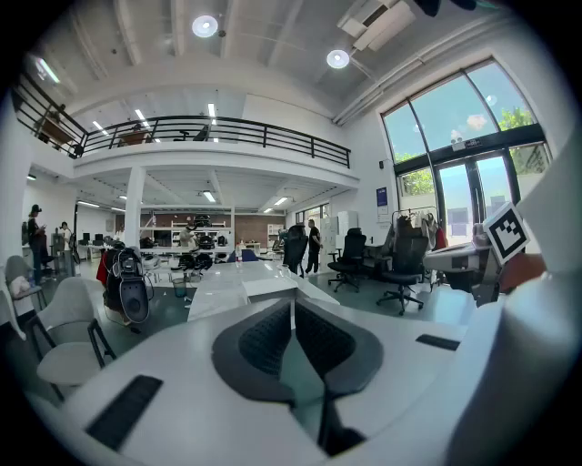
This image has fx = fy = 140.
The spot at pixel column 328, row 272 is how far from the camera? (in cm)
371.1 centimeters
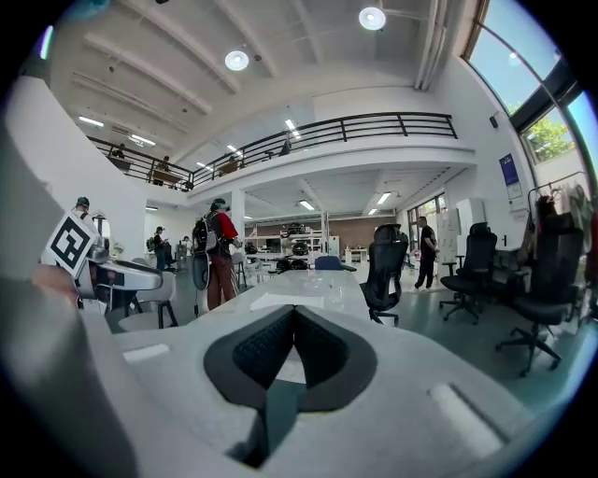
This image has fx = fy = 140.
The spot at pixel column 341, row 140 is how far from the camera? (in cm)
252.9 centimeters
